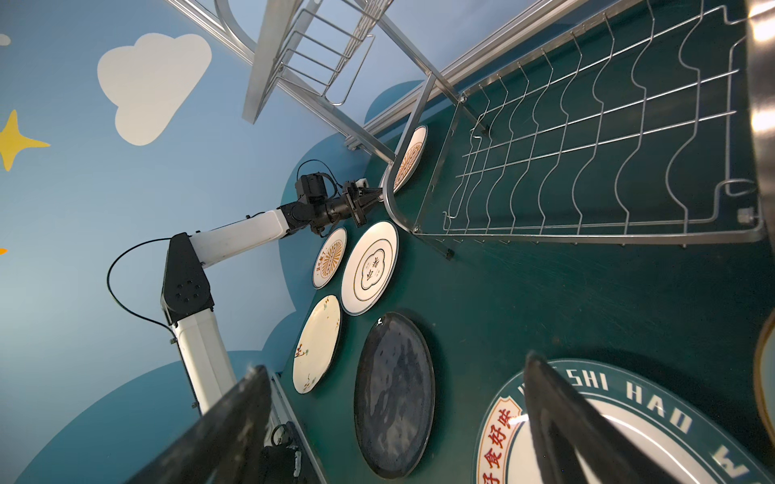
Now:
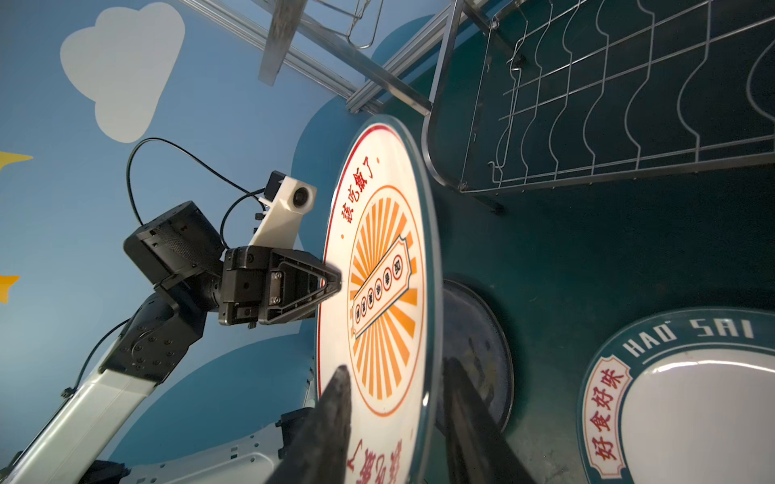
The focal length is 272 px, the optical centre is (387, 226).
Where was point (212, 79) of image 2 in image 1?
[226, 104]
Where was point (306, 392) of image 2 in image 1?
hidden
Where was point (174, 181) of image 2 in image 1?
[171, 186]
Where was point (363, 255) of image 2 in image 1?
moved
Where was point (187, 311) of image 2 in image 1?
moved
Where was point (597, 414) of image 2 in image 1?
[491, 451]
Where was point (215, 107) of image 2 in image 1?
[223, 128]
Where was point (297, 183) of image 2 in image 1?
moved
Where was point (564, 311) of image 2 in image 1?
[484, 354]
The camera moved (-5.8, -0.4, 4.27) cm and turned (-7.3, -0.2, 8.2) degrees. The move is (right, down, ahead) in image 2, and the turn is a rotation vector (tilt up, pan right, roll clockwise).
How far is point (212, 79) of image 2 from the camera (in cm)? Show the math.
Match in image 1: (226, 104)
Lens distortion: small, but non-square pixels can throw off triangulation
Estimated depth ≈ 64.1 cm
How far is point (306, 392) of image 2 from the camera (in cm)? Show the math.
Match in image 1: hidden, so can't triangulate
Estimated depth ≈ 75.9 cm
